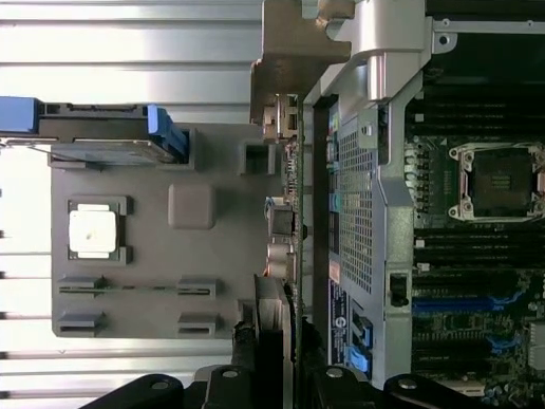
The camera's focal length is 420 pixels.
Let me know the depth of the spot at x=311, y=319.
It's roughly 398 mm from the lens.
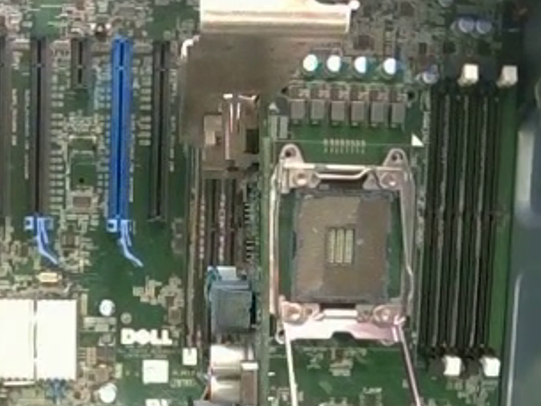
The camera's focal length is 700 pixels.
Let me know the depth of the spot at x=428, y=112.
It's roughly 383 mm from the lens.
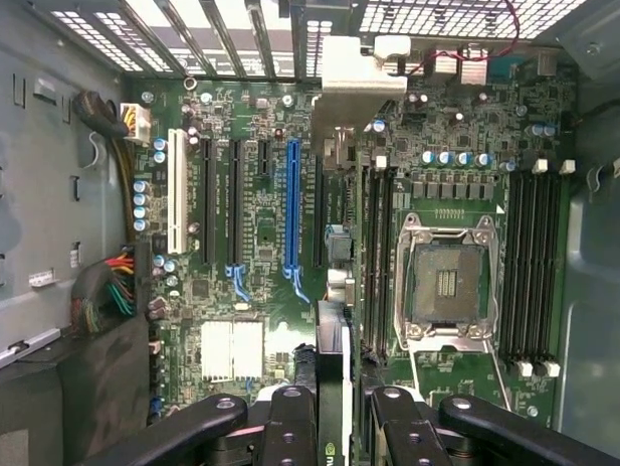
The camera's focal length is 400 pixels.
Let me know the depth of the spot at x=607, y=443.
It's roughly 250 mm from the lens.
